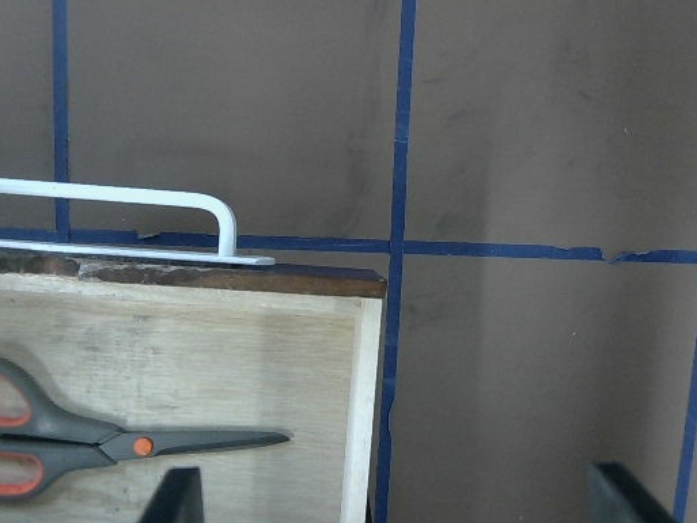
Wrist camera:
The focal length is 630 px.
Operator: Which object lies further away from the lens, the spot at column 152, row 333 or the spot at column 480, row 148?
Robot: spot at column 480, row 148
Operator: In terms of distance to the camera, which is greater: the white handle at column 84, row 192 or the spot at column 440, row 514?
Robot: spot at column 440, row 514
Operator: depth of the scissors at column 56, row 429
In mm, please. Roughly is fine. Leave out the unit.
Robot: 347
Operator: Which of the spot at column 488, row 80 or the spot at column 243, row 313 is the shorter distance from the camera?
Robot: spot at column 243, row 313
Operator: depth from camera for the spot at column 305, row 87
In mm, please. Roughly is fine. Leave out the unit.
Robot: 445
